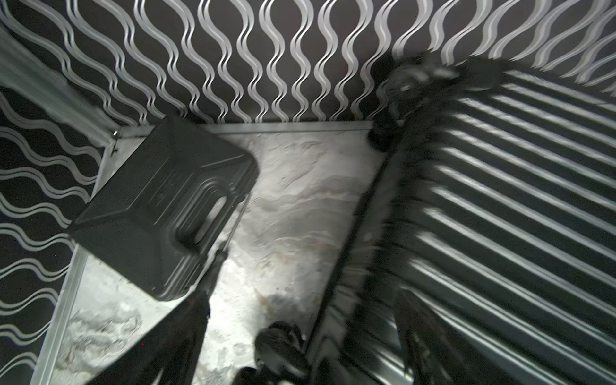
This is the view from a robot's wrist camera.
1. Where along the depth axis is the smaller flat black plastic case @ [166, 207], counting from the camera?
Estimated at 31.5 centimetres.
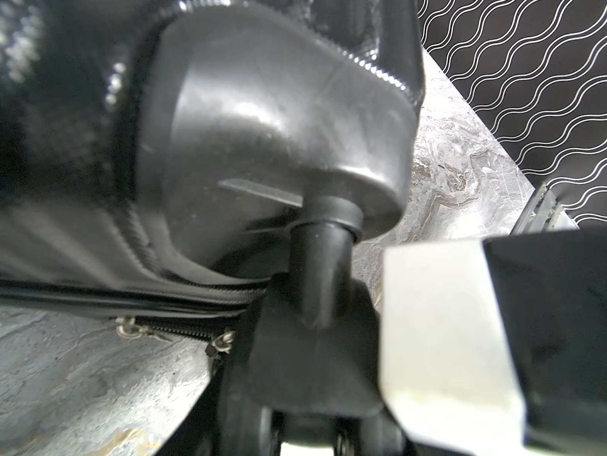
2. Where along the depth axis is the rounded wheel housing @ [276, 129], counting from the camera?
Estimated at 5.5 centimetres.
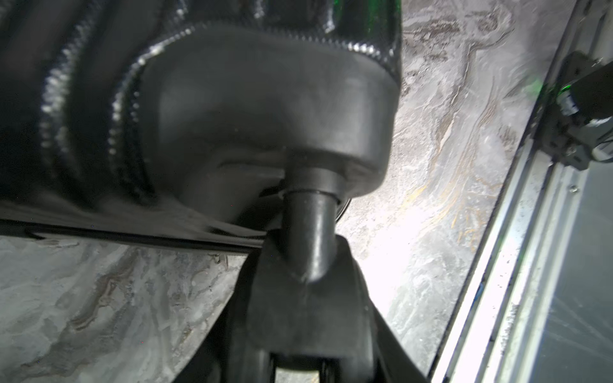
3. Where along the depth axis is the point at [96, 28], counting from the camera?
Estimated at 5.1 centimetres.
